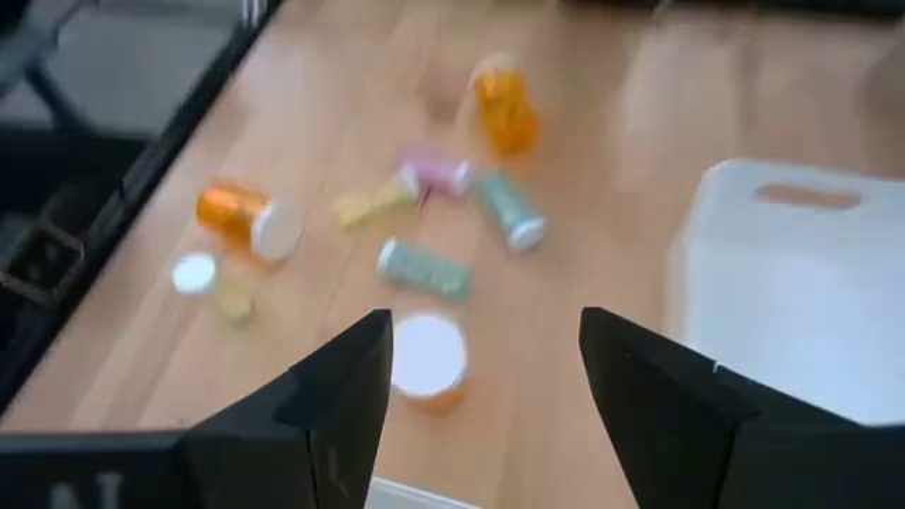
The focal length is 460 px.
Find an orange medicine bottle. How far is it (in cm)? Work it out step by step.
Position in the image: (256, 221)
Endpoints: (198, 198), (298, 241)
Size in the image = √((298 − 198)² + (241 − 198)²) = 109 px
Physical size ≈ 7.8 cm
Distance = focal length × physical size / size in the image = 460 × 7.8 / 109 = 32.9 cm
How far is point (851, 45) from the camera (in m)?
0.423
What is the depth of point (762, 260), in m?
0.324
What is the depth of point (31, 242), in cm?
31.1
